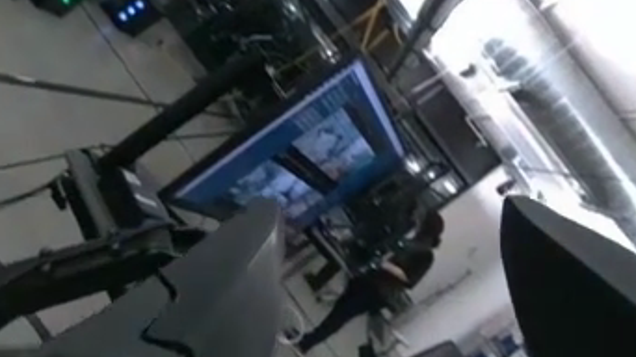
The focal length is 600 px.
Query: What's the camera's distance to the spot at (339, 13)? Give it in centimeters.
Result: About 529.8 centimeters from the camera.
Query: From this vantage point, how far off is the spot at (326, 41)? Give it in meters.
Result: Approximately 5.346 meters.
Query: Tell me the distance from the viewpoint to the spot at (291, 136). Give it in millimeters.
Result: That's 1110 millimeters.
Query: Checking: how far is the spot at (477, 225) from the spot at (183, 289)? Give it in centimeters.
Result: Estimated: 532.8 centimeters.
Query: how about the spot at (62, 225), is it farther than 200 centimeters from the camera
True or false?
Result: true
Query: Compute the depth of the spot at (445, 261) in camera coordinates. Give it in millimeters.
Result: Roughly 5208 millimeters.
